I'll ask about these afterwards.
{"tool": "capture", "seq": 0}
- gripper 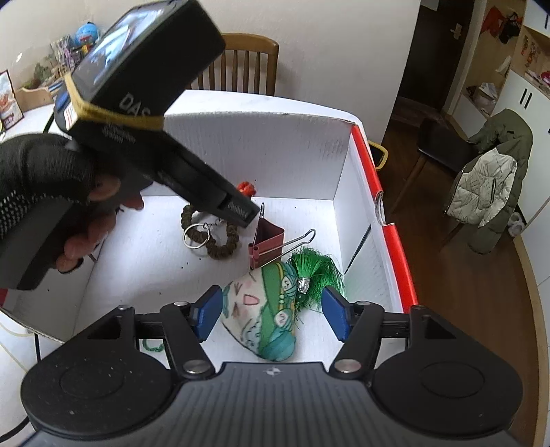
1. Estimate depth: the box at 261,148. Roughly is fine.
about 25 centimeters
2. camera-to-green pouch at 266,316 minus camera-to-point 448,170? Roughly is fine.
about -76 centimeters
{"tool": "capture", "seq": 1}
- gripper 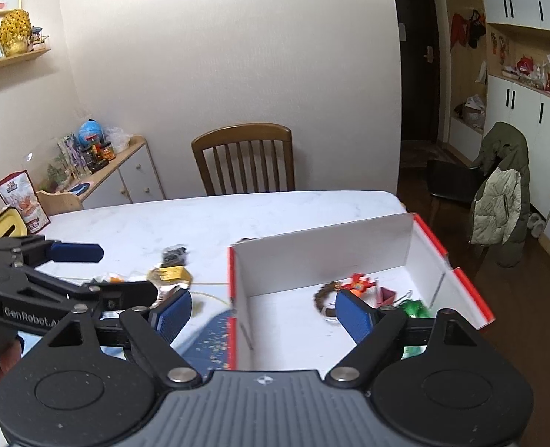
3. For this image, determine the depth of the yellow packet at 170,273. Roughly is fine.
about 45 centimeters
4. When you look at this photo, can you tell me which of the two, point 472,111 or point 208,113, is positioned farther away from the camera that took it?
point 472,111
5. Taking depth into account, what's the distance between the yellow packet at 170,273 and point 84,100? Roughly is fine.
about 132 centimeters
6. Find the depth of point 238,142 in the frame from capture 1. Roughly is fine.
about 118 centimeters
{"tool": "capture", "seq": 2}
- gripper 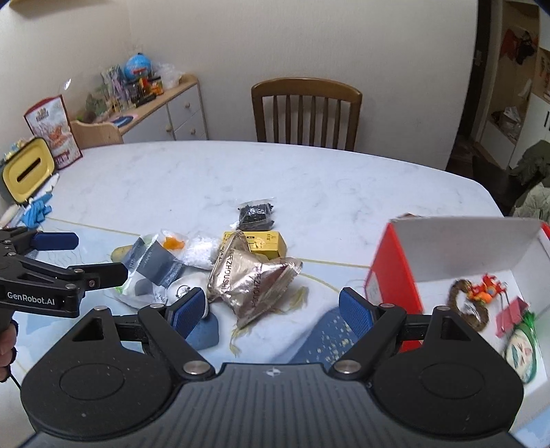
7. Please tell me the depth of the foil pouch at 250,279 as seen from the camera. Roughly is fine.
about 25 centimeters
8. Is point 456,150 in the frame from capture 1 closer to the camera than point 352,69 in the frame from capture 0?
no
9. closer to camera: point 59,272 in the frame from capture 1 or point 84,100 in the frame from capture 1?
point 59,272 in the frame from capture 1
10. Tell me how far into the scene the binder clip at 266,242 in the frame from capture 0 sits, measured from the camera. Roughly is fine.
about 20 centimeters
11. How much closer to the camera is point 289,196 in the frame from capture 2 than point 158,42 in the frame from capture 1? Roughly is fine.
58 centimeters
